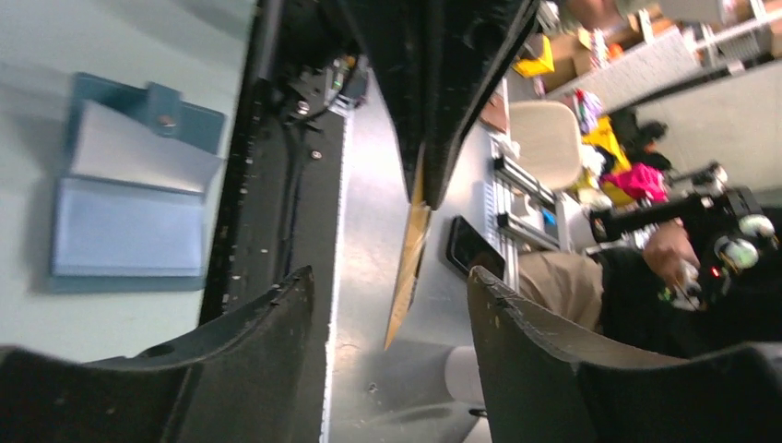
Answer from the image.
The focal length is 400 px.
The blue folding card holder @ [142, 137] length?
156 mm, roughly.
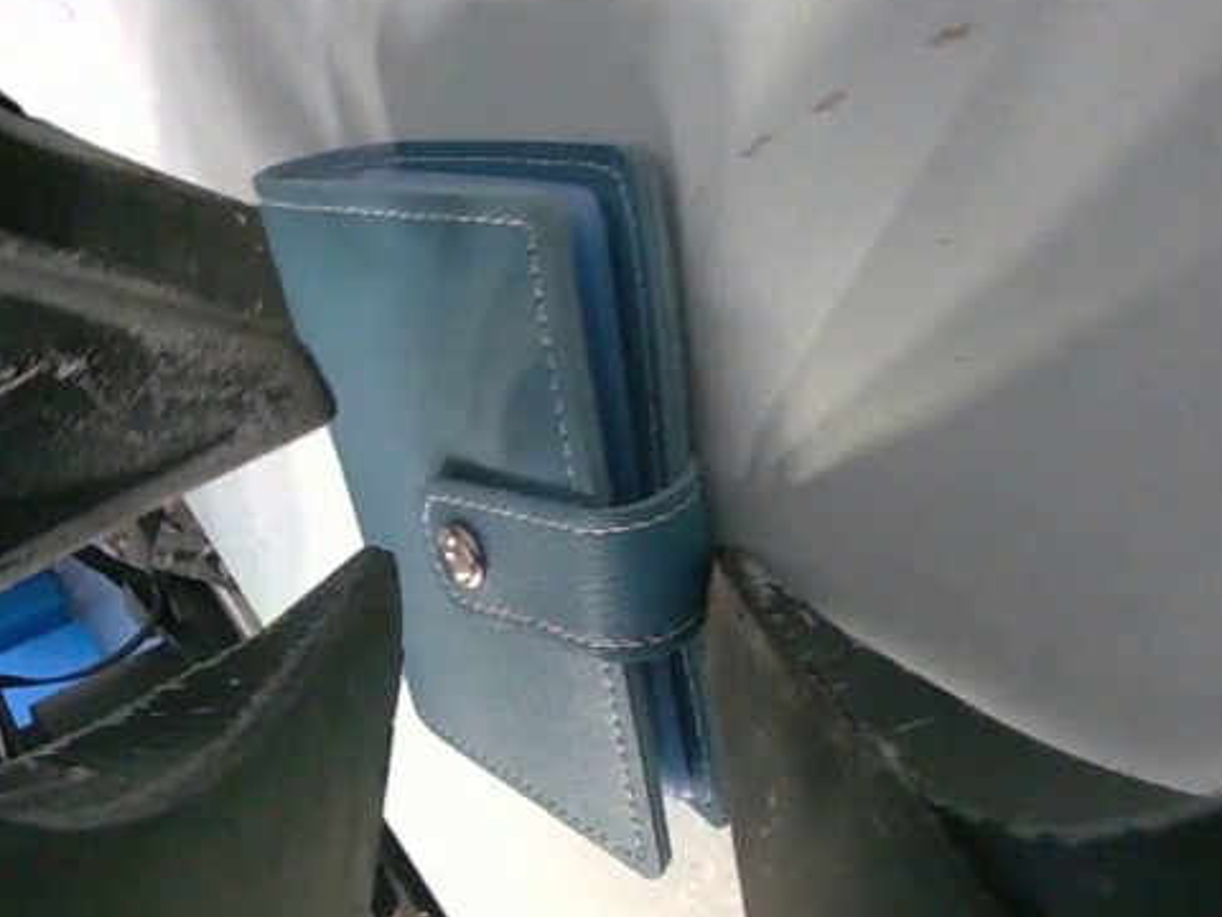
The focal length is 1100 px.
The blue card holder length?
100 mm, roughly.
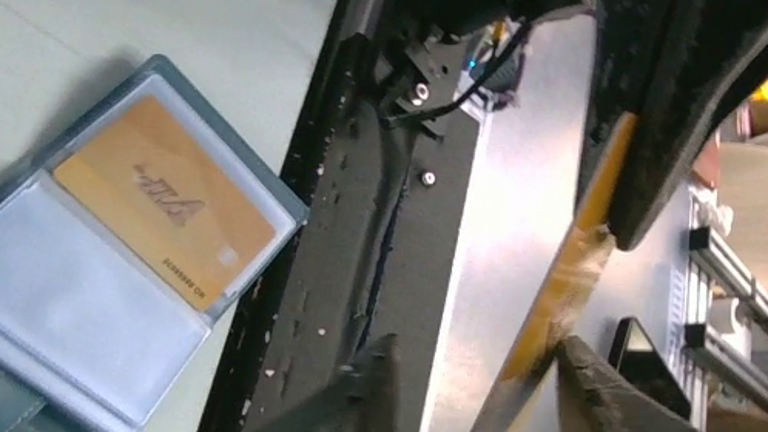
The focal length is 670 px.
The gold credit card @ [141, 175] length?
84 mm, roughly.
